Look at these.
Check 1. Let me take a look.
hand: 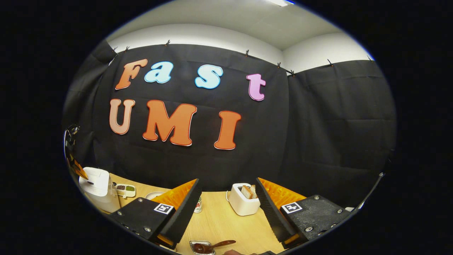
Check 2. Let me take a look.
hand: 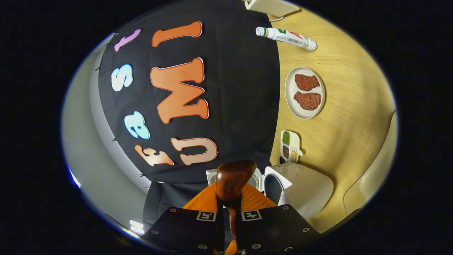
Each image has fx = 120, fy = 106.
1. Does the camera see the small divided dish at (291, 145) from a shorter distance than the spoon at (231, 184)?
No.
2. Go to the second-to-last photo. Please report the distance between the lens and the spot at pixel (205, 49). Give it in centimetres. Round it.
I'd estimate 74 cm.
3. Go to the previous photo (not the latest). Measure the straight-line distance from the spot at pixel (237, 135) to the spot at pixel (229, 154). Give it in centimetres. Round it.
That's roughly 17 cm.
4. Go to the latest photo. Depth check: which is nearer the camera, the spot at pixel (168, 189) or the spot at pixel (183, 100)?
I'd say the spot at pixel (183, 100).
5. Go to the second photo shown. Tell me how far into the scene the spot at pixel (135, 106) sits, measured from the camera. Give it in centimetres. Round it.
The spot at pixel (135, 106) sits about 54 cm away.
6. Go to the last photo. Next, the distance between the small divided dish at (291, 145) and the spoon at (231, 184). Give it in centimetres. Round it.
Somewhere around 50 cm.
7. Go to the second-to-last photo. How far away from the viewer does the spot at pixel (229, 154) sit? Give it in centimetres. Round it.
Looks like 81 cm.
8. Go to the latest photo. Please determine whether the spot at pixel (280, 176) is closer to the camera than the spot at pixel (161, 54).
Yes.
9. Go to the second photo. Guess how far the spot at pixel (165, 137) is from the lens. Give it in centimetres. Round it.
66 cm.
